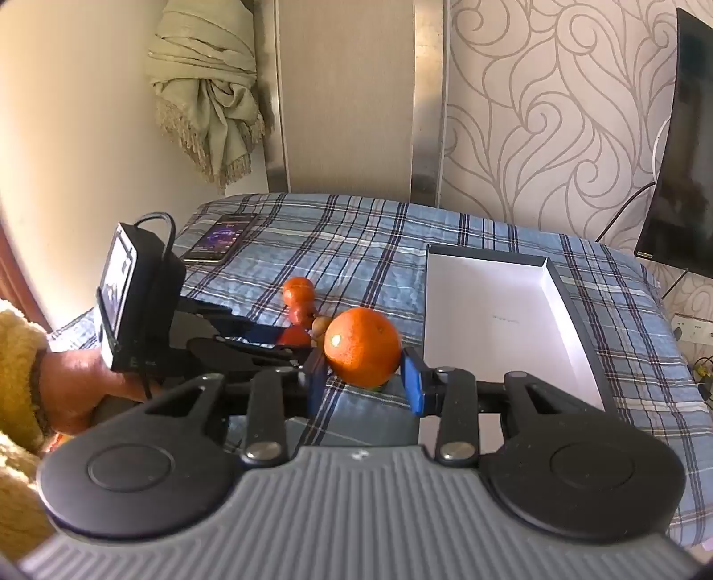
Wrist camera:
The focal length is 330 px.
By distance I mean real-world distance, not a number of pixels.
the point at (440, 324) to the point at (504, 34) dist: 540 mm
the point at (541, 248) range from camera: 483 mm
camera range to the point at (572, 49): 415 mm
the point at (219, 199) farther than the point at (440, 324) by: 303 mm
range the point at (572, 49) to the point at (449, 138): 329 mm
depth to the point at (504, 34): 452 mm
